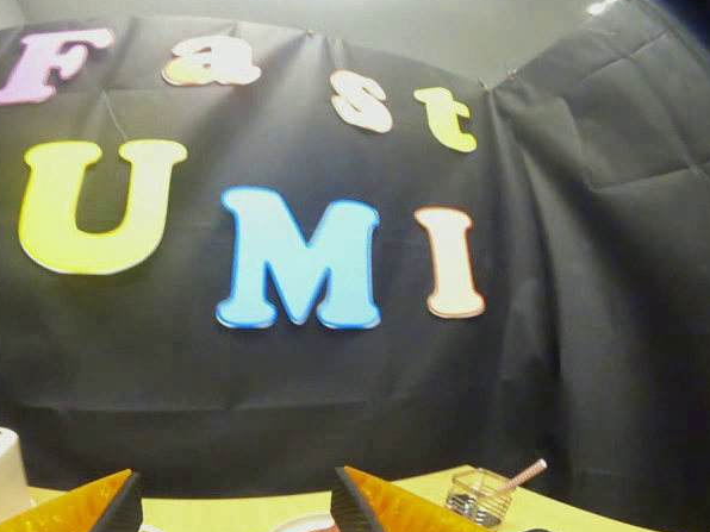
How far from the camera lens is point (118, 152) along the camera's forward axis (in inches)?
23.45

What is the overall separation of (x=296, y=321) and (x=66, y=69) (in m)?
0.824

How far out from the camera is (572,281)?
926mm

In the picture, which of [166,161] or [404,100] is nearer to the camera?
[166,161]

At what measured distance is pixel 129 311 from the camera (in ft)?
1.756

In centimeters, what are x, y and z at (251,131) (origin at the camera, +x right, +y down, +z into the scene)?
(-18.9, -32.1, 73.8)

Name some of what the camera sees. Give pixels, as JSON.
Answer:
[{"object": "glass cup", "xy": [478, 495]}]

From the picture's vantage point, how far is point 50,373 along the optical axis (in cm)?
44.9

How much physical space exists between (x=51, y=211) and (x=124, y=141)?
210mm

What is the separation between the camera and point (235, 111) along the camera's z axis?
0.738 metres

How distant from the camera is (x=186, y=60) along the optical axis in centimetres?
74.1

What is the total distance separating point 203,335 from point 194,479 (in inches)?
11.39

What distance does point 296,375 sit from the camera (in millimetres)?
647

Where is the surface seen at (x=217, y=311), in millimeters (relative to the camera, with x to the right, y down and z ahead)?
(-223, 83, 605)

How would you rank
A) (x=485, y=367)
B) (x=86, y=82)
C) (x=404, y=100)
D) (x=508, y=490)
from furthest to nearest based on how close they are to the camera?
(x=404, y=100) → (x=485, y=367) → (x=86, y=82) → (x=508, y=490)

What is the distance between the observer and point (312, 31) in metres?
0.957

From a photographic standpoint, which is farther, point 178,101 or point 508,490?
point 178,101

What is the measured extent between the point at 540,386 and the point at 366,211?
682 millimetres
